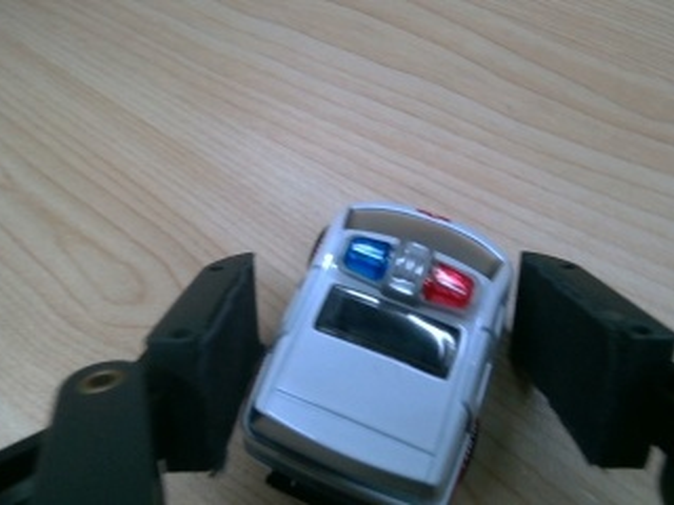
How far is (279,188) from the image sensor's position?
0.13 meters

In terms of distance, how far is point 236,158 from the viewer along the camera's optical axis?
0.13 m

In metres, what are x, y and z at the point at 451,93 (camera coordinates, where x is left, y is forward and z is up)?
(-0.036, 0.141, 0.049)

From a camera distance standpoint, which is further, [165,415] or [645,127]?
[645,127]

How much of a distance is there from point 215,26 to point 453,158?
9.3cm

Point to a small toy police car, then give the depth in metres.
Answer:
(386, 362), 0.073 metres

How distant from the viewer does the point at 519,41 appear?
15.0cm

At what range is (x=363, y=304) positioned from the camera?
78mm

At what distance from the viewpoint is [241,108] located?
139 mm

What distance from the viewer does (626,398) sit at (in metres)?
0.06

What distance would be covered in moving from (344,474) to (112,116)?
123mm

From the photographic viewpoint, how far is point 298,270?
4.54 inches

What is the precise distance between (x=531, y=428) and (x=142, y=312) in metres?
0.09

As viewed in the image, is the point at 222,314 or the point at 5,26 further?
the point at 5,26

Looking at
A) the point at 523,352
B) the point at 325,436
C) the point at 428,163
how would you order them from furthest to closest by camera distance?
the point at 428,163 → the point at 523,352 → the point at 325,436

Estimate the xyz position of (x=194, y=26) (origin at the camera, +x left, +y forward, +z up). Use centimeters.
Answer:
(4.8, 15.6, 7.7)

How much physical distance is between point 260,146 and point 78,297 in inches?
2.43

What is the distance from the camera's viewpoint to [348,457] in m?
0.07
